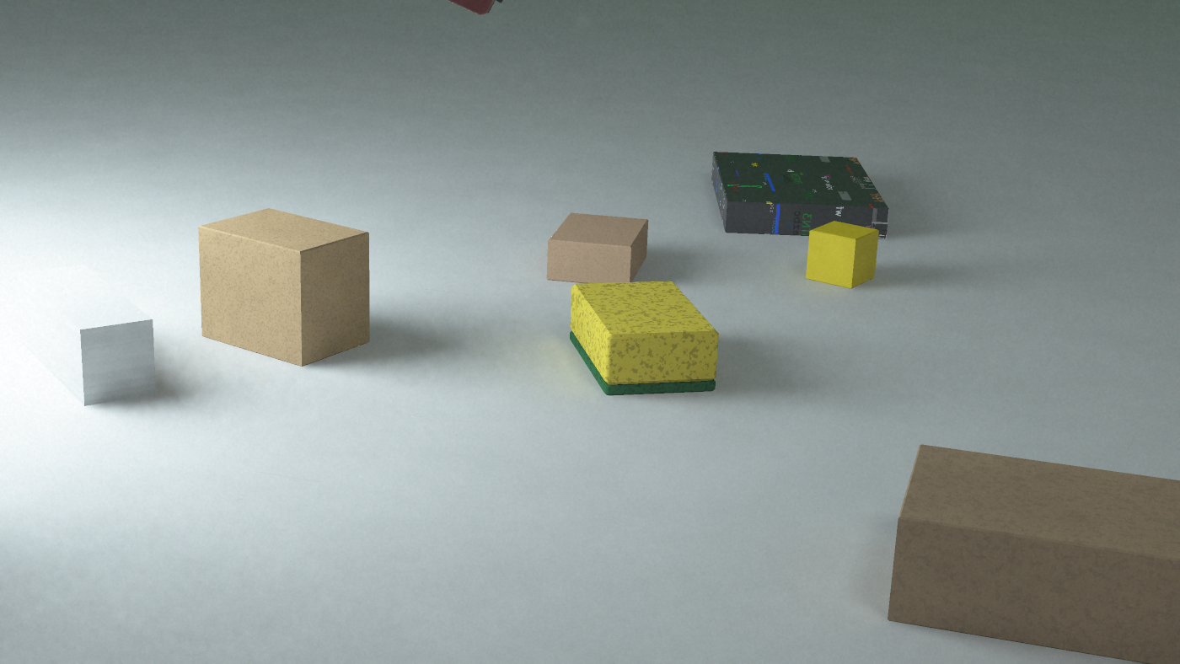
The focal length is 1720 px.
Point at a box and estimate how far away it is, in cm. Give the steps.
Pixel: (284, 285)
Edge pixels: (201, 287), (368, 287)
Size in pixels = 368 − 201 = 167 px
True size ≈ 9.8 cm
Depth = focal length × true size / size in pixels = 1720 × 9.8 / 167 = 100.9 cm
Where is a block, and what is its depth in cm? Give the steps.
Pixel: (842, 254)
Edge pixels: (808, 251), (876, 258)
Size in pixels = √((876 − 808)² + (258 − 251)²) = 68 px
True size ≈ 4.7 cm
Depth = focal length × true size / size in pixels = 1720 × 4.7 / 68 = 118.9 cm
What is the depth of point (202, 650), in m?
0.666
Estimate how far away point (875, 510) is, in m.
0.817
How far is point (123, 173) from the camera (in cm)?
138.7
